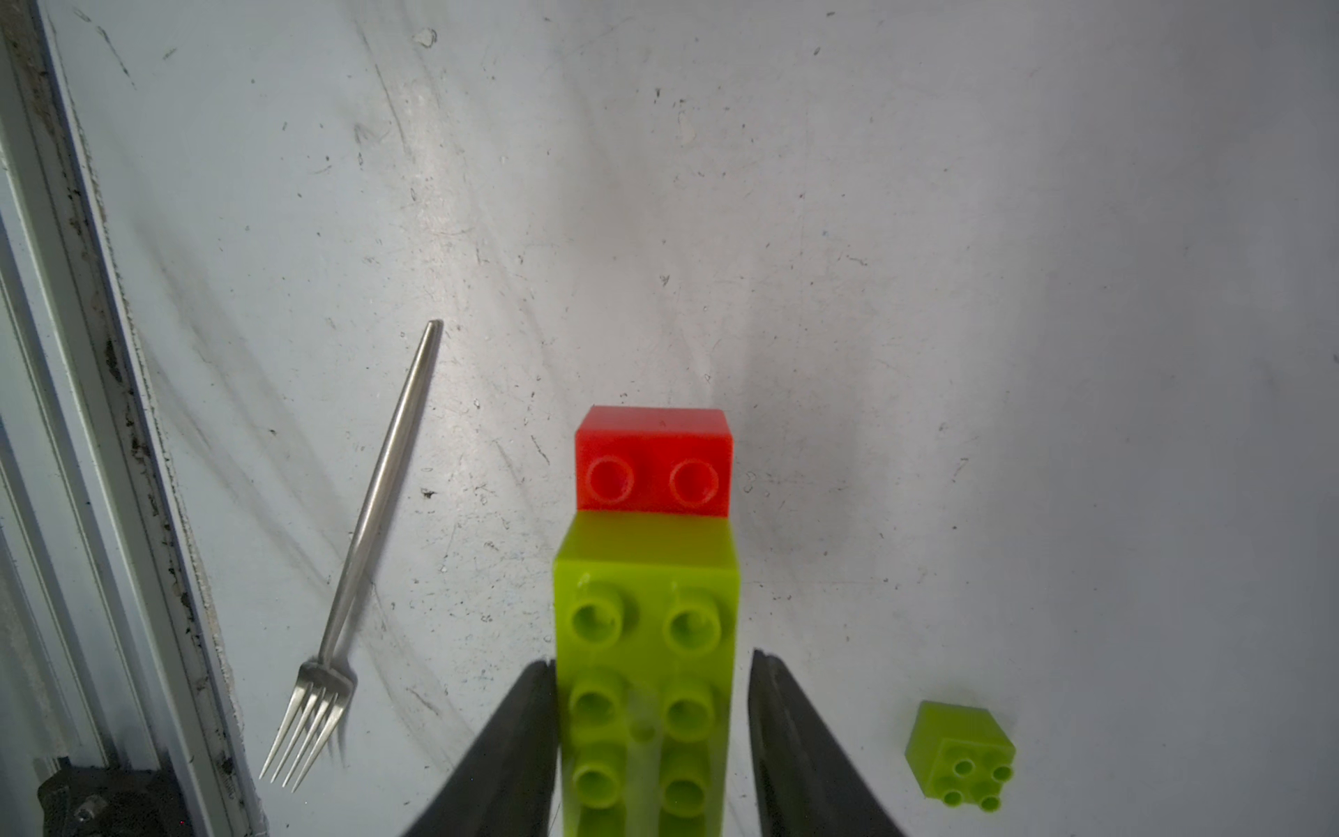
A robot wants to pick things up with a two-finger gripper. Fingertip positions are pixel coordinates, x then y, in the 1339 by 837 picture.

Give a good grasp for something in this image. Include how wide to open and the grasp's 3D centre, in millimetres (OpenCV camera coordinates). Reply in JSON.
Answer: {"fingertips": [[266, 725], [343, 757]], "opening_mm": 41, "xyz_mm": [-175, 153, 237]}

